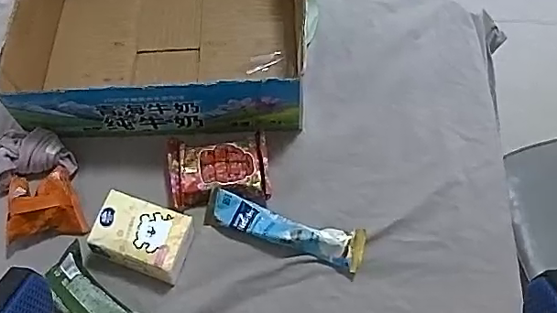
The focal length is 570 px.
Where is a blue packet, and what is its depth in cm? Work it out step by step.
Position in the image: (285, 230)
Edges: (207, 208), (363, 253)
Size in pixels = √((363 − 207)² + (253 − 208)²) = 162 px
Actual size ≈ 16.6 cm
Depth = focal length × actual size / size in pixels = 570 × 16.6 / 162 = 58.4 cm
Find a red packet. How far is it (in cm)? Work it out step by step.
Position in the image: (222, 167)
Edges: (166, 176), (265, 171)
Size in pixels = √((265 − 166)² + (176 − 171)²) = 99 px
Actual size ≈ 10.8 cm
Depth = focal length × actual size / size in pixels = 570 × 10.8 / 99 = 62.2 cm
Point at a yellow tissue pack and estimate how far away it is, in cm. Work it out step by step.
Position in the image: (144, 232)
Edges: (127, 268), (153, 203)
Size in pixels = √((153 − 127)² + (268 − 203)²) = 70 px
Actual size ≈ 7.1 cm
Depth = focal length × actual size / size in pixels = 570 × 7.1 / 70 = 57.8 cm
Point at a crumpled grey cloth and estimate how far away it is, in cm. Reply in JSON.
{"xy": [27, 156], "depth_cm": 58.6}
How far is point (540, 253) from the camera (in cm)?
84.4
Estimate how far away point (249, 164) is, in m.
0.603
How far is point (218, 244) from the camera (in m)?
0.560
